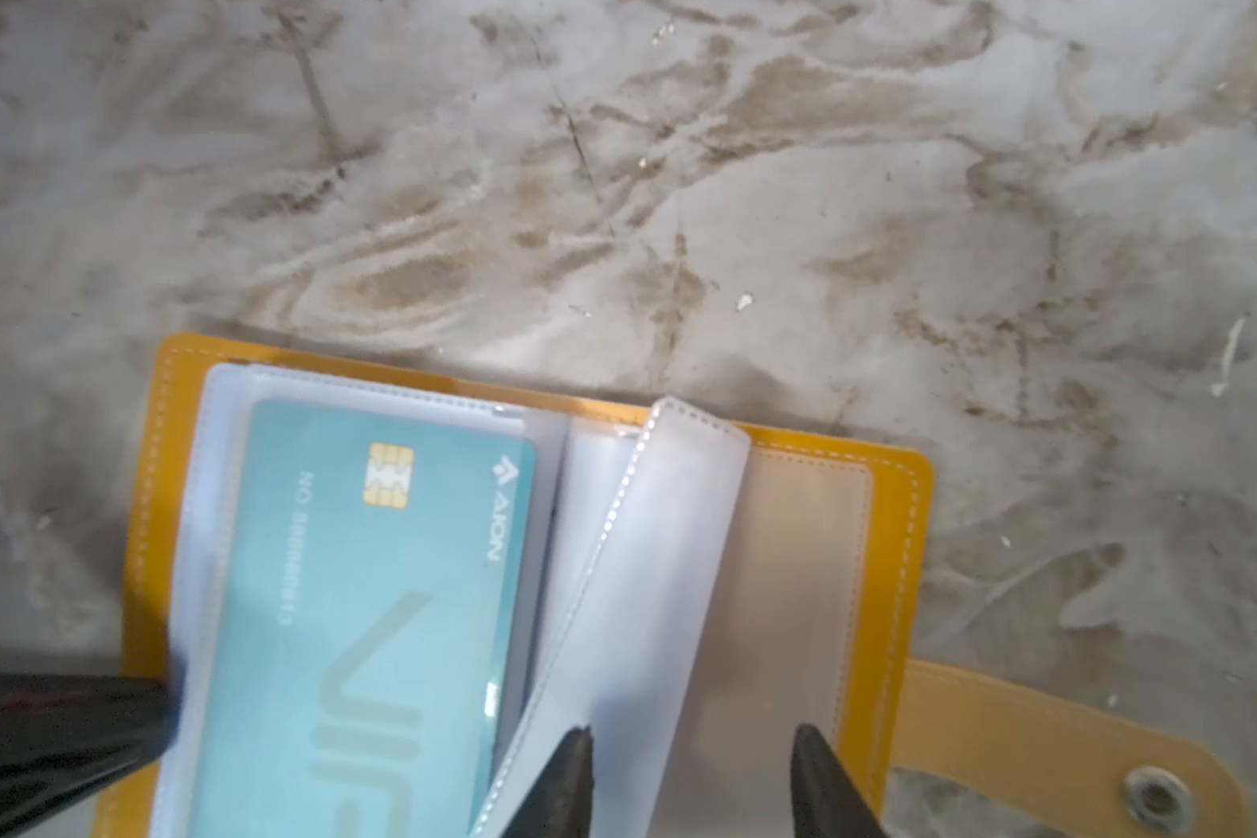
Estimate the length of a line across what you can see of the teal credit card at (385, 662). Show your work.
Real span: about 5.4 cm
Edges: (216, 638), (501, 680)
Apparent span = sqrt((501 - 216)^2 + (680 - 638)^2) = 288 px
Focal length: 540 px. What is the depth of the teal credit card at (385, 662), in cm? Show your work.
Distance = focal length * real span / apparent span = 540 * 5.4 / 288 = 10.1 cm
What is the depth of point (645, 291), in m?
0.117
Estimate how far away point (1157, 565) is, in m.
0.119
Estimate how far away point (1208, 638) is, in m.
0.119
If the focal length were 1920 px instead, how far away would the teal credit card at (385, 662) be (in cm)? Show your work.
Distance = focal length * real span / apparent span = 1920 * 5.4 / 288 = 36.0 cm
